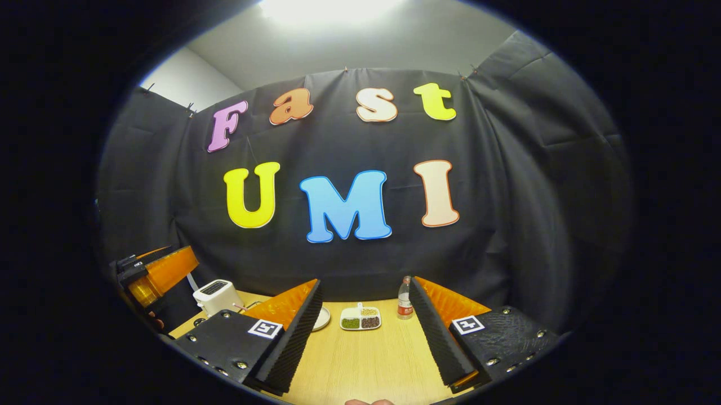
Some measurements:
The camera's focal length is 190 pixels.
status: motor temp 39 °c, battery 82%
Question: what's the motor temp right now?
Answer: 39 °c

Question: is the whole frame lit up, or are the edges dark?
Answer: the edges are dark

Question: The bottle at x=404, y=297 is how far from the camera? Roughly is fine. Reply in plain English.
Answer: That's 0.56m.

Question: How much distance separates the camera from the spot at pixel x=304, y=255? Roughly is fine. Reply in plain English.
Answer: Depth: 0.72m.

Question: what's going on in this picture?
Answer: a fisheye view past two gripper fingers shows a wooden table with a few items on it, in front of a black curtain with colourful letters.

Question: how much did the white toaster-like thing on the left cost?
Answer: i can't tell its price from a photo.

